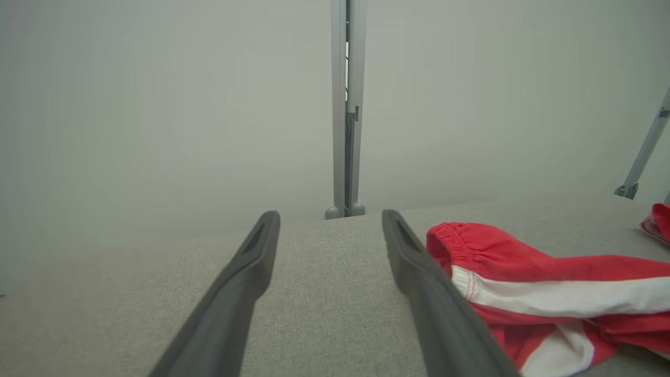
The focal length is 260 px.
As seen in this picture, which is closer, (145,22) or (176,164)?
(145,22)

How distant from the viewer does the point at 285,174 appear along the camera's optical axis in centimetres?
65.2

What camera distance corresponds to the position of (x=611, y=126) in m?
0.748

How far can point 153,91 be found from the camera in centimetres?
51.9

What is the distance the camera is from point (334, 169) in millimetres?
676

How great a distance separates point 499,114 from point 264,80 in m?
0.611

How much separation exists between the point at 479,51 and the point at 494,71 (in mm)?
69

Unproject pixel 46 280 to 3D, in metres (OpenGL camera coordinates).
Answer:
(-0.368, -0.104, -0.311)

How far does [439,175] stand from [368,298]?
1.899ft

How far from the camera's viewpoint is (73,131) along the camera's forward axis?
0.521 m

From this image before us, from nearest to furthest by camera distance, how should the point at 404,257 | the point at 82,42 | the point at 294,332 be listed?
the point at 404,257, the point at 294,332, the point at 82,42

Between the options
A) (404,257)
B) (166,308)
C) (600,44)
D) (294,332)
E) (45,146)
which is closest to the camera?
(404,257)

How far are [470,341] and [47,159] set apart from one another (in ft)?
2.700

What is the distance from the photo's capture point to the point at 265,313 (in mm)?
243

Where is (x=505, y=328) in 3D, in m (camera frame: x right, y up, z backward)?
(0.136, -0.101, -0.196)

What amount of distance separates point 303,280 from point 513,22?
745 millimetres

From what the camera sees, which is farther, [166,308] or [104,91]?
[104,91]

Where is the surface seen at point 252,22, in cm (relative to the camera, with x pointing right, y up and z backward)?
(-16.1, 35.1, -49.9)

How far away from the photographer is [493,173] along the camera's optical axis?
762 millimetres

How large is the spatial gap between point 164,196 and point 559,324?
0.739m

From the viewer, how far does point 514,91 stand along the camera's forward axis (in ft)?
2.156

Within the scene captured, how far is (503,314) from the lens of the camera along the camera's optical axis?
0.182 meters
